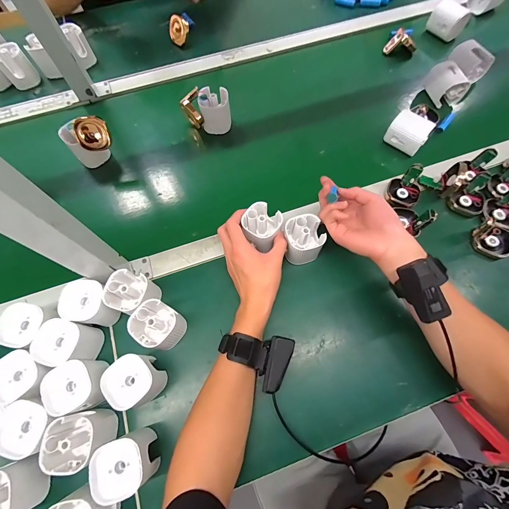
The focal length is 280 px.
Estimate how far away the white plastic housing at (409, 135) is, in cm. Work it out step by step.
Endpoints: (419, 115), (399, 150)
Actual span ~ 7.5 cm
Apparent span = sqrt((419 - 399)**2 + (150 - 115)**2) = 40 px
Distance = focal length * actual span / apparent span = 280 * 7.5 / 40 = 52.5 cm
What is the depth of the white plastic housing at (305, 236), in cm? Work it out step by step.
Endpoints: (305, 213), (305, 263)
Actual span ~ 7.6 cm
Apparent span = 263 - 213 = 50 px
Distance = focal length * actual span / apparent span = 280 * 7.6 / 50 = 42.6 cm
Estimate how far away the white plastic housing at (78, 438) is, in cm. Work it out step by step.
Endpoints: (42, 438), (116, 438)
Actual span ~ 8.8 cm
Apparent span = 116 - 42 = 74 px
Distance = focal length * actual span / apparent span = 280 * 8.8 / 74 = 33.3 cm
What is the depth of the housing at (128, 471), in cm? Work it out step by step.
Endpoints: (90, 490), (160, 458)
Actual span ~ 9.0 cm
Apparent span = sqrt((160 - 90)**2 + (490 - 458)**2) = 77 px
Distance = focal length * actual span / apparent span = 280 * 9.0 / 77 = 32.7 cm
